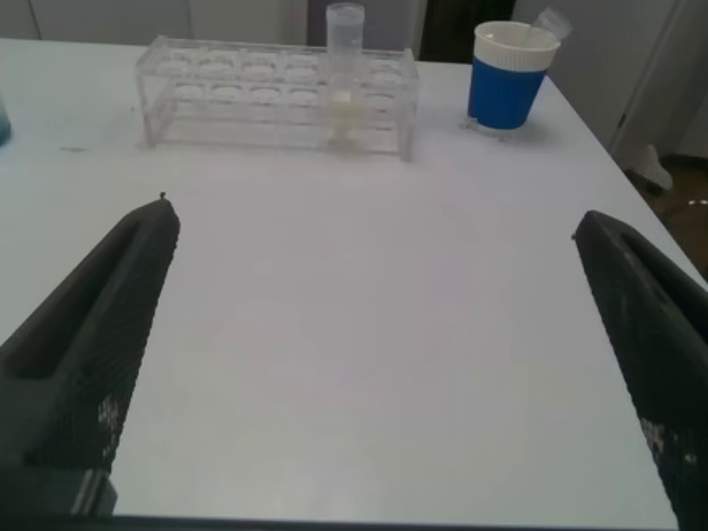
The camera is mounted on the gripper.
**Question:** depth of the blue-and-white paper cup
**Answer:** around 49.9 cm

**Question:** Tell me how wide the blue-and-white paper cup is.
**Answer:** around 6.3 cm

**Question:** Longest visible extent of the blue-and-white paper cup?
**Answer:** around 10.0 cm

